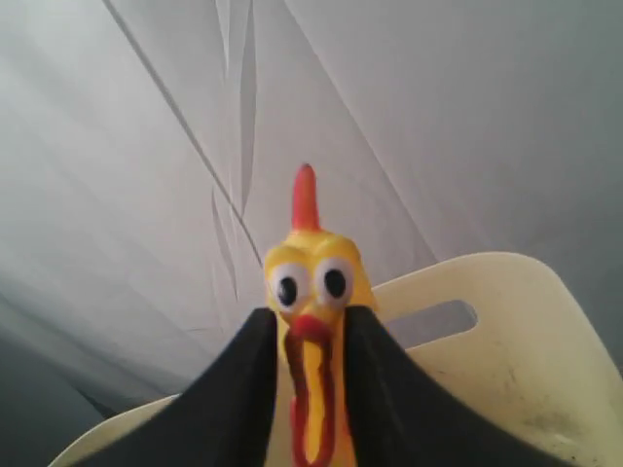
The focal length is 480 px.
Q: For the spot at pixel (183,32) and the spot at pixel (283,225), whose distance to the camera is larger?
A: The spot at pixel (283,225)
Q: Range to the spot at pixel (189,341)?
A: 53.7 centimetres
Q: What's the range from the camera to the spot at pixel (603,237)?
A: 40.4 centimetres
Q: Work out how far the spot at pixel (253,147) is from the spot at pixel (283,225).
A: 7.9 centimetres
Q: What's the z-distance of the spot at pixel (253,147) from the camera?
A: 40.5 centimetres
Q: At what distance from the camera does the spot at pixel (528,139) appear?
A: 37.3 centimetres
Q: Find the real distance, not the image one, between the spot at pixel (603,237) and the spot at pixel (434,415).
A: 40.3 centimetres
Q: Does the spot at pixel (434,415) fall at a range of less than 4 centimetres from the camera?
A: No
